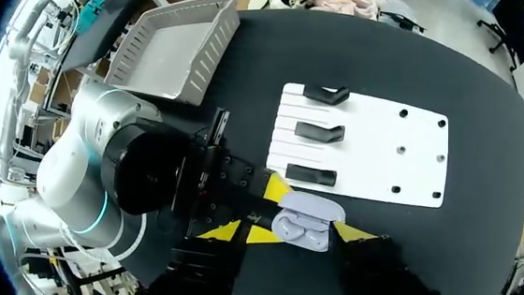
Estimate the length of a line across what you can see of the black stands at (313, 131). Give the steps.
Actual size ≈ 6.9 cm
Opposite edges: (294, 130), (344, 135)
Size in pixels = √((344 − 294)² + (135 − 130)²) = 50 px
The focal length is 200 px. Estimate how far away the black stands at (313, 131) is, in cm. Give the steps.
Depth = focal length × actual size ÷ size in pixels = 200 × 6.9 ÷ 50 = 27.6 cm
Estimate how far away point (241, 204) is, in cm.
16.0
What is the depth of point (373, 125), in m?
0.284
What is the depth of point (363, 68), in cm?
30.9
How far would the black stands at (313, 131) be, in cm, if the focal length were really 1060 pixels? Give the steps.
Depth = focal length × actual size ÷ size in pixels = 1060 × 6.9 ÷ 50 = 146.3 cm
